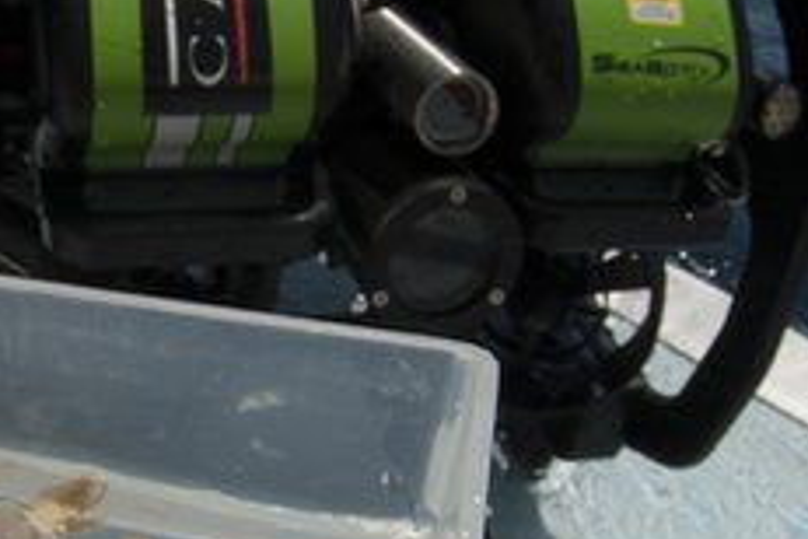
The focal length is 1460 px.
How far away does the black cylinder at pixel <424, 232> sit from the point where this was shot? Tell me briefly.

56.8 centimeters.

How far into the scene is the spot at <568, 131>, counting from the camera? Tell me briefly.

Maybe 54.8 centimeters.

Please tell me the depth of the spot at <704, 173> as seen from the camera. Tell me briefly.

Somewhere near 57.6 centimeters.

camera to the spot at <71, 358> distance pls
Tell me briefly.

Roughly 52.7 centimeters.

What's the length of the vector from the black cylinder at pixel <424, 232> to the spot at <313, 57>? Tell me briefly.

I'd say 8.3 centimeters.

What's the as-the-crow-flies distance from the spot at <71, 358> to the spot at <704, 173>? Tell me briefly.

Best guess: 26.1 centimeters.

What is the distance between the camera and the spot at <313, 57>? Tell me briefly.

The spot at <313, 57> sits about 53.9 centimeters away.

